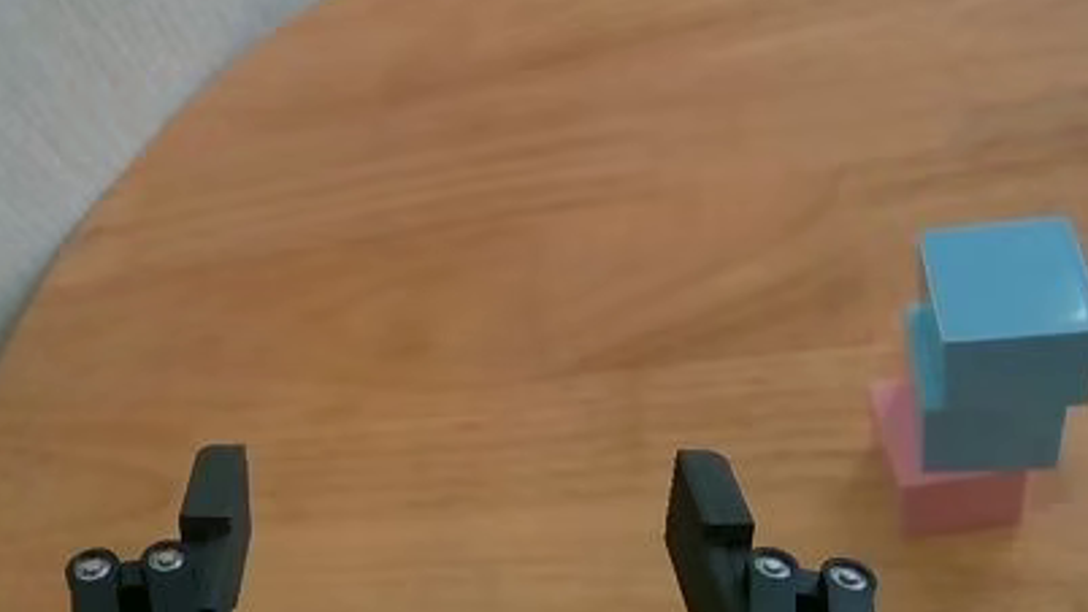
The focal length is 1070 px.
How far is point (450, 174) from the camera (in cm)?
44.2
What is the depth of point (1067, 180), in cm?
33.5
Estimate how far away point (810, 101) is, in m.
0.395
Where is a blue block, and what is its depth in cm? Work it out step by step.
Position in the image: (1021, 323)
Edge pixels: (1005, 224), (1027, 404)
Apparent size = sqrt((1027 - 1005)^2 + (404 - 224)^2) = 181 px
Real size: about 4.1 cm
Depth = focal length * real size / apparent size = 1070 * 4.1 / 181 = 24.2 cm
